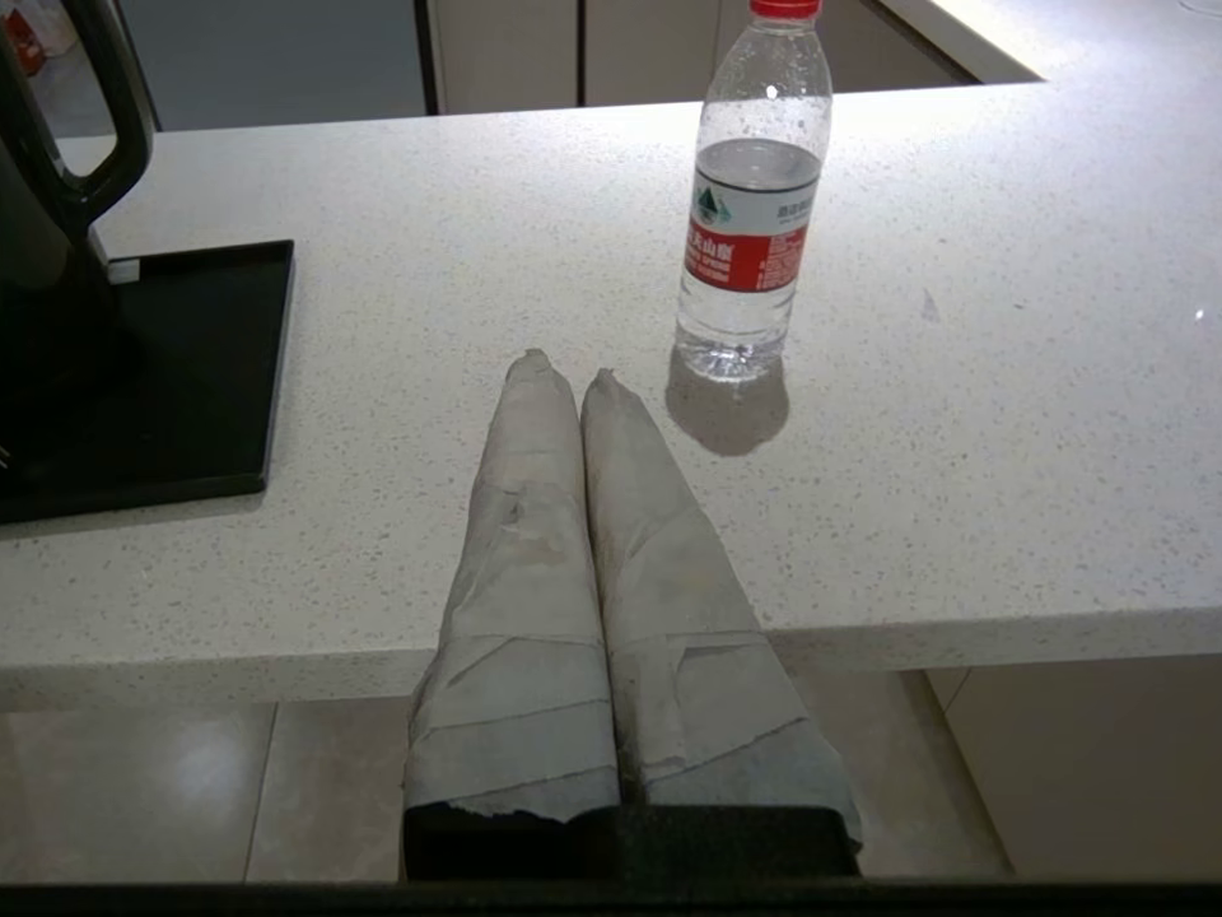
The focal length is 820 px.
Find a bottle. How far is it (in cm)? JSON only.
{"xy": [765, 112], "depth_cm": 37.2}
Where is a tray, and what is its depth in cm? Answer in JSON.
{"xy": [161, 441], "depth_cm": 44.8}
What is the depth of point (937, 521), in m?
0.385
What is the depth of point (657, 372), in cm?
47.1
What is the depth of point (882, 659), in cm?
35.9
